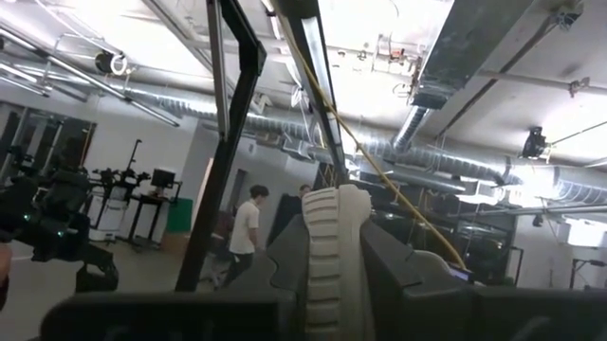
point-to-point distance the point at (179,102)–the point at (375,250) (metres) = 5.89
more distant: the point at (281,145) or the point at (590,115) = point at (281,145)
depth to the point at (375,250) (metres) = 0.08
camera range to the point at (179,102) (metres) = 5.41
